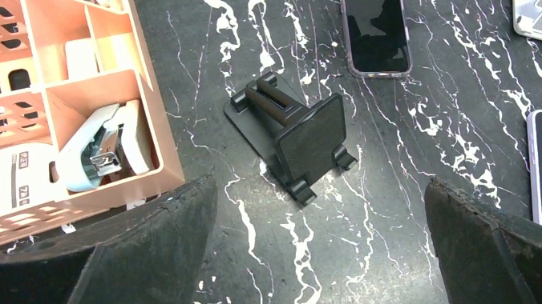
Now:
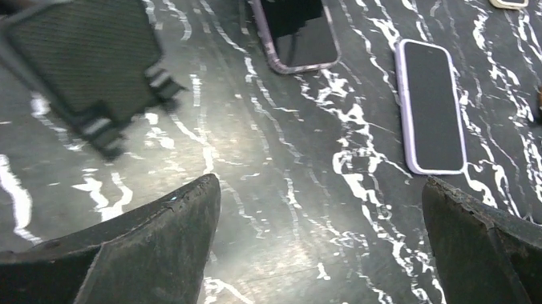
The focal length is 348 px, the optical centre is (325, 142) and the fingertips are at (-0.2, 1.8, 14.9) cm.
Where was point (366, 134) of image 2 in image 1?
[495, 197]
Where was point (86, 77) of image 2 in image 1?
[303, 159]
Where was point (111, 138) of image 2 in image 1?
[307, 195]
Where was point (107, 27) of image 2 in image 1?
[322, 129]
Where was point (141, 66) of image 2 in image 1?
[332, 148]
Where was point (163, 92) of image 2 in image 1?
[339, 160]
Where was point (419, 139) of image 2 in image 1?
out of view
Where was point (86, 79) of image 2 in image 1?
[302, 161]
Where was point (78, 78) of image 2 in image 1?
[299, 160]
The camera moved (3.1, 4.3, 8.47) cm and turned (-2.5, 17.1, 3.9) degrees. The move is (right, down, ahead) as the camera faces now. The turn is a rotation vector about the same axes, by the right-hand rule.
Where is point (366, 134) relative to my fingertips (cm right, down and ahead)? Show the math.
In image 1: (495, 197)
Lens distortion: small
Without the rotation = (495, 197) rotated by (2.5, -17.1, -3.9) degrees = (382, 170)
Disparity in y = 170 - 134 = 36 px
Pixels from centre = 170 - 142 = 28 px
Depth = (focal length * move down - pixels from centre * move ahead) / disparity = (348 * 4.3 - 28 * 8.47) / 36 = (1496.4 - 237.16) / 36 = 1259.24 / 36 = 35.0 cm
Right of the camera = (x - centre x) * depth / focal length = (366 - 325) * 35.0 / 348 = 4.1 cm
Down from the camera = (y - centre y) * depth / focal length = (134 - 142) * 35.0 / 348 = -0.8 cm
From the fingertips = (right, down, depth) - fingertips = (4.1, -0.8, 35.0) - (-0.2, 1.8, 14.9) = (4.3, -2.6, 20.1) cm
Between the fingers? no
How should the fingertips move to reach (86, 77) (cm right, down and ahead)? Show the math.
In image 1: (303, 159)
Lens distortion: small
Without the rotation = (303, 159) rotated by (2.5, -17.1, -3.9) degrees = (194, 150)
Disparity in x = 194 - 86 = 108 px
Pixels from centre = 194 - 325 = -131 px
Depth = (focal length * move right - pixels from centre * move ahead) / disparity = (348 * 3.1 - (-131) * 8.47) / 108 = (1078.8 - (-1109.57)) / 108 = 2188.37 / 108 = 20.3 cm
Right of the camera ≈ -14.1 cm
Down from the camera ≈ -3.9 cm
From the fingertips = (right, down, depth) - fingertips = (-14.1, -3.9, 20.3) - (-0.2, 1.8, 14.9) = (-13.9, -5.7, 5.4) cm
Between the fingers? no
